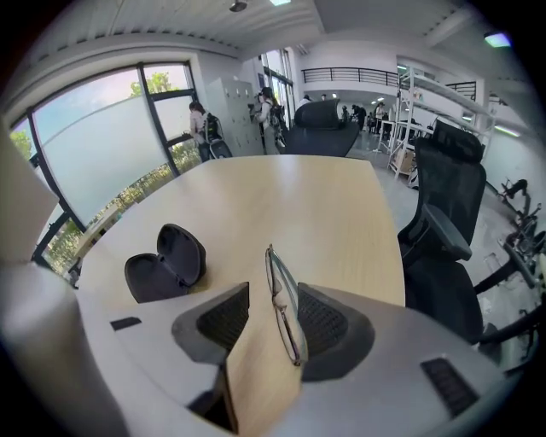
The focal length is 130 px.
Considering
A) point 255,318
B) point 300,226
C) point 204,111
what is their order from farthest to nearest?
point 204,111 > point 300,226 > point 255,318

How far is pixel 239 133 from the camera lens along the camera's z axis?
6.843 feet

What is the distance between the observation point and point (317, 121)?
609mm

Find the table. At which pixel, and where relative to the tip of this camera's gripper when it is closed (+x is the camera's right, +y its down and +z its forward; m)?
(290,197), offset (0.056, -0.114, 0.218)

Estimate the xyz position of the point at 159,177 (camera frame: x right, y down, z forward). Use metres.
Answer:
(-1.878, -0.752, 1.722)

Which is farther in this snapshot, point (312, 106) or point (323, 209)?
point (312, 106)

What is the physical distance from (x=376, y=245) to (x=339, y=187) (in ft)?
0.647

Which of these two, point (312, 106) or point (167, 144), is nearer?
point (312, 106)

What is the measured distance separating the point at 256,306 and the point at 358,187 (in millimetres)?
375

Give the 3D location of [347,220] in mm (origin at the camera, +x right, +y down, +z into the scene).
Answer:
(153, -2, 237)

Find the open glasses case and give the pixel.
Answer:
[164, 264]

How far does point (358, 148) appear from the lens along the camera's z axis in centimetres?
246.7

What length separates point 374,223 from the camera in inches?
8.65

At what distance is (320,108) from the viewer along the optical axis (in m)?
0.557

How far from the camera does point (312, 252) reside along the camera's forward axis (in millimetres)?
201

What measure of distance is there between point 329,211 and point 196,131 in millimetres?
2233

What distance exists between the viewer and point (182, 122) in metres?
1.690

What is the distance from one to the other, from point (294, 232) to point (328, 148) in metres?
0.606

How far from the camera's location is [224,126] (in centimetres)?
192.4
